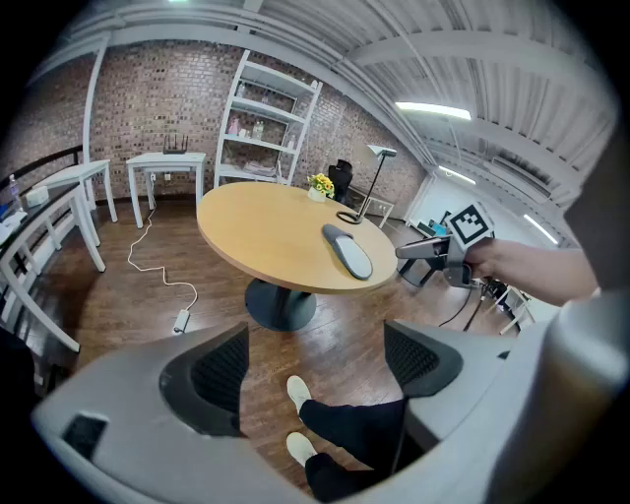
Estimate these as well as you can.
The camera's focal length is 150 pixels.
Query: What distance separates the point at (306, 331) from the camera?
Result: About 102.7 cm.
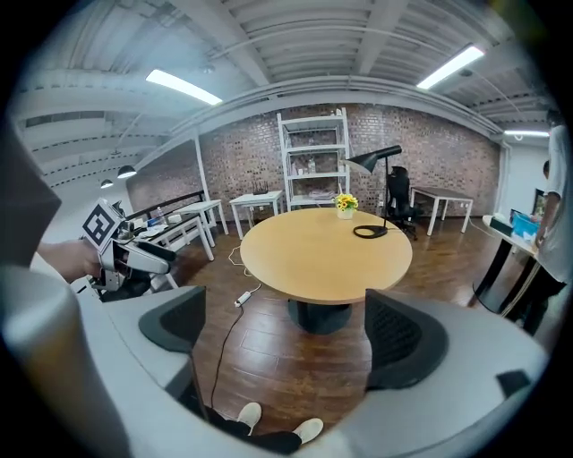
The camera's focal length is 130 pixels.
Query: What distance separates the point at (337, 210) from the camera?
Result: About 100.5 cm.
